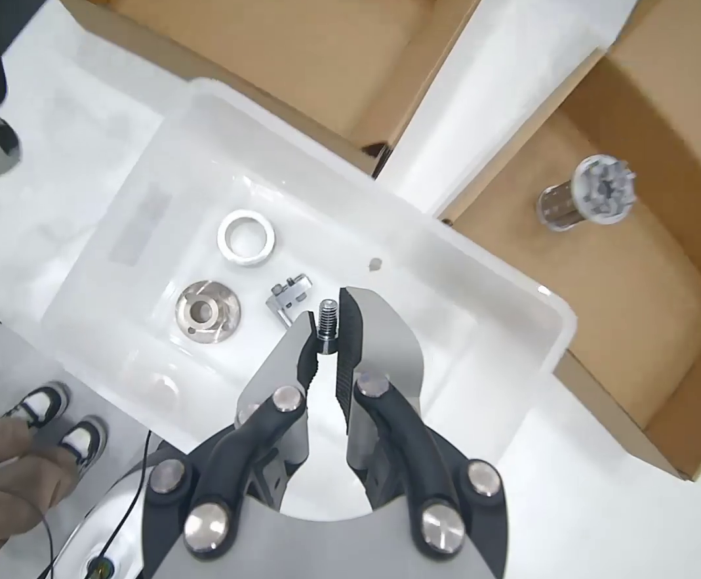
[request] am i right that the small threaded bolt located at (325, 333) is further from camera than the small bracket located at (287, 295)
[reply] No.
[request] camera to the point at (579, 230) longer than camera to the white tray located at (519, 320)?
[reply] Yes.
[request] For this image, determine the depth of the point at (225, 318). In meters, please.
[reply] 0.269 m.
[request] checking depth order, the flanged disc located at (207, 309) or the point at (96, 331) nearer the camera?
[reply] The point at (96, 331).
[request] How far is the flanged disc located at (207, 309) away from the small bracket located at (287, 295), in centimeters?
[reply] 7.2 cm.
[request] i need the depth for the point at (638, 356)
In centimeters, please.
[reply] 30.9 cm.
